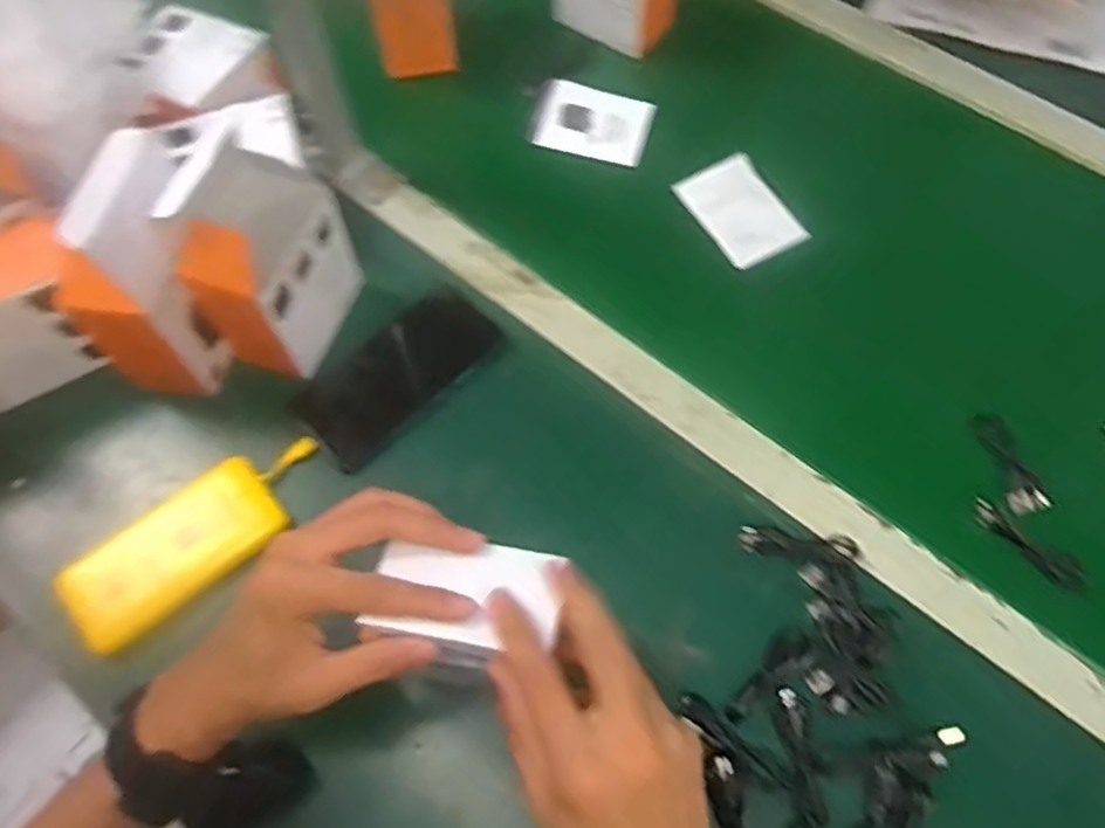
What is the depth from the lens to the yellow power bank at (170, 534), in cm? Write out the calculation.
Opposite edges: (67, 616), (319, 444)
True span parallel to the image plane ≈ 20.8 cm
Span in the image = √((319 - 67)² + (616 - 444)²) = 305 px
Focal length ≈ 800 px
Depth = focal length × true span / span in the image = 800 × 20.8 / 305 = 54.6 cm
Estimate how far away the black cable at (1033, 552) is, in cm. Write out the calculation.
Opposite edges: (973, 509), (1084, 583)
True span parallel to the image plane ≈ 9.0 cm
Span in the image = √((1084 - 973)² + (583 - 509)²) = 133 px
Depth = focal length × true span / span in the image = 800 × 9.0 / 133 = 54.1 cm
